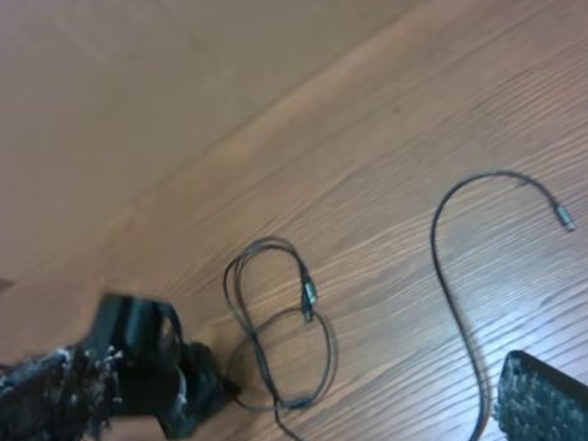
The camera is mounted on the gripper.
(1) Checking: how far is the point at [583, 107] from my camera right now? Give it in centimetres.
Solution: ~49.0 cm
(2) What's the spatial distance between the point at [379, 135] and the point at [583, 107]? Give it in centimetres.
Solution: ~26.6 cm
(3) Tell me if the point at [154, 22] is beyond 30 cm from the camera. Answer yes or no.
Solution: Yes
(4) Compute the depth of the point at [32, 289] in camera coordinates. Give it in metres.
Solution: ~1.048 m
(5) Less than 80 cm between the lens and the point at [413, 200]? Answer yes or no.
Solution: Yes
